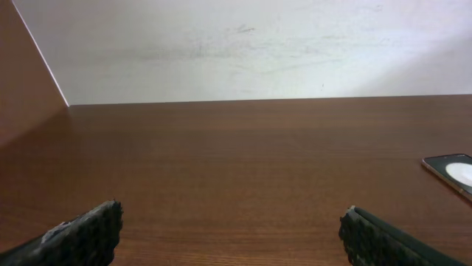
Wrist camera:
- left or right the black phone: Right
